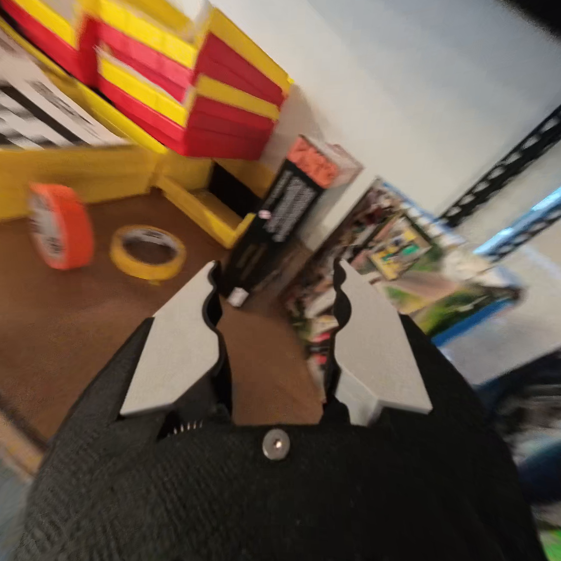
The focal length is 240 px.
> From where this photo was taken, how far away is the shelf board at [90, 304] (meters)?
0.284 m
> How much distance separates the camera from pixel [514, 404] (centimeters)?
35.8 cm
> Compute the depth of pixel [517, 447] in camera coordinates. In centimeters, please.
32.0 cm
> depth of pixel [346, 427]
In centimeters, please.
5.3 cm
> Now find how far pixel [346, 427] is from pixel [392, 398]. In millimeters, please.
18 mm
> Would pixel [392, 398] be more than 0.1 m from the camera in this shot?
No
